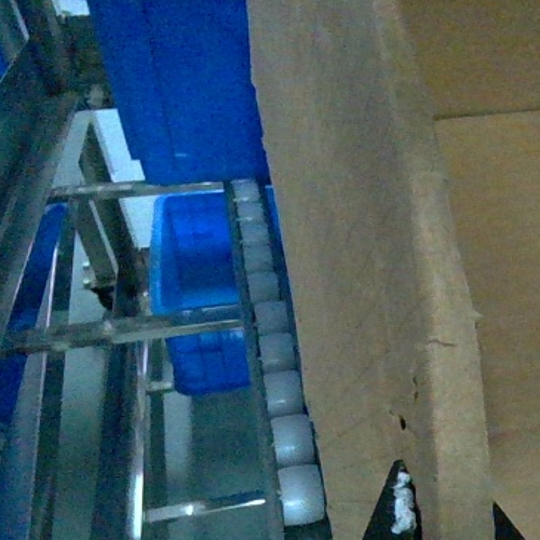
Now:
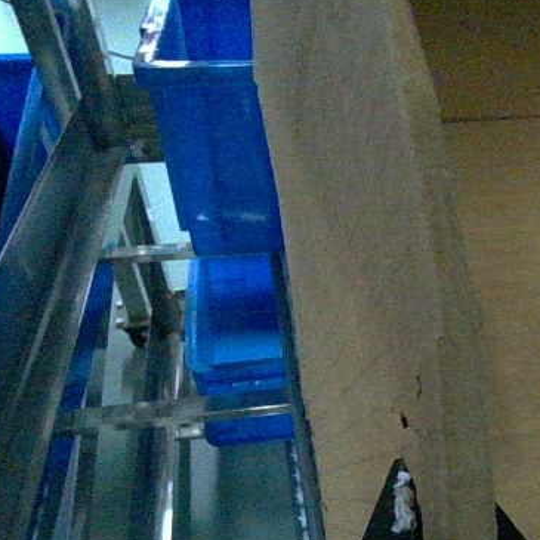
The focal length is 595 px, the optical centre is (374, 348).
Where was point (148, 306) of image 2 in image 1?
[114, 264]
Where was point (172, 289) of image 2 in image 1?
[138, 246]
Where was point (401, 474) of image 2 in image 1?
on the gripper
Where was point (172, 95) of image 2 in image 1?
[109, 9]
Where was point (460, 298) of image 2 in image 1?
moved
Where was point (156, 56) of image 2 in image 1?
out of view
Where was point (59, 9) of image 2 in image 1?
out of view
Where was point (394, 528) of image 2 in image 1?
on the gripper
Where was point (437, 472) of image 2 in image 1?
on the gripper
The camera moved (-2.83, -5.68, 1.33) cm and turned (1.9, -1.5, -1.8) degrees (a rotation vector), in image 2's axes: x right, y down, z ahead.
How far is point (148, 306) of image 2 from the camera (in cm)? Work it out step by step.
In image 1: (114, 264)
Lens distortion: small
Without the rotation = (114, 264) rotated by (-1.9, 1.5, 1.8) degrees = (136, 277)
Shift in y = 277 - 306 = -29 px
Pixels from centre = 277 - 348 = -71 px
Depth = (focal length × move down - pixels from centre × move ahead) / shift = (595 × (-5.68) - (-71) × 1.33) / (-29) = (-3379.6 - (-94.43)) / (-29) = -3285.17 / (-29) = 113.3 cm
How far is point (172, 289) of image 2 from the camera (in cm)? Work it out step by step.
In image 1: (138, 246)
Lens distortion: small
Without the rotation = (138, 246) rotated by (-1.9, 1.5, 1.8) degrees = (160, 260)
Shift in y = 260 - 289 = -29 px
Pixels from centre = 260 - 348 = -88 px
Depth = (focal length × move down - pixels from centre × move ahead) / shift = (595 × (-5.68) - (-88) × 1.33) / (-29) = (-3379.6 - (-117.04)) / (-29) = -3262.56 / (-29) = 112.5 cm
